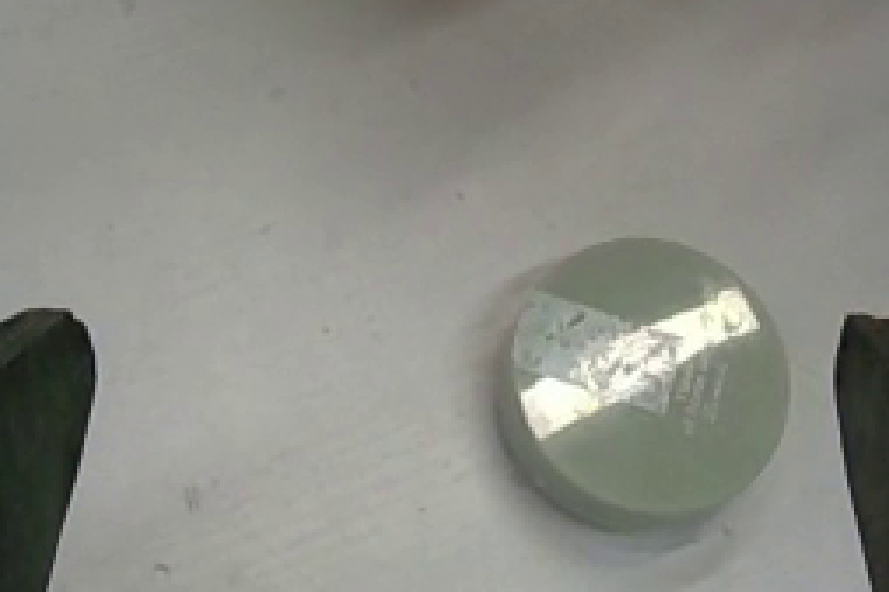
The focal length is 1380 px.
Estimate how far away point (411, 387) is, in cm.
38.1
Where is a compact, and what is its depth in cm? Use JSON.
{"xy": [638, 380], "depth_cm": 36.2}
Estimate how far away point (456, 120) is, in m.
0.417
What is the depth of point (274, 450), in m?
0.368
